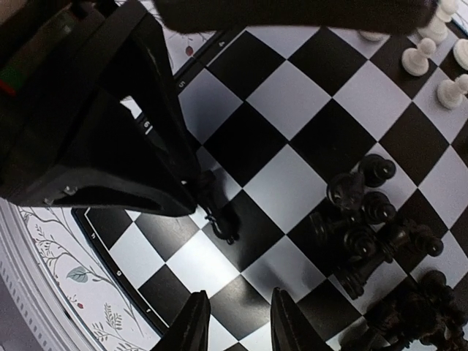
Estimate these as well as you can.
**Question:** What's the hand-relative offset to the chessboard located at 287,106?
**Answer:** Right 2.5 cm, up 6.7 cm and forward 6.1 cm.

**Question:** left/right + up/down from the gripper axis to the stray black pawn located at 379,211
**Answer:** Right 5.7 cm and up 3.5 cm.

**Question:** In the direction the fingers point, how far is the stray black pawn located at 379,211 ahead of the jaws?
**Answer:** 1.2 cm.

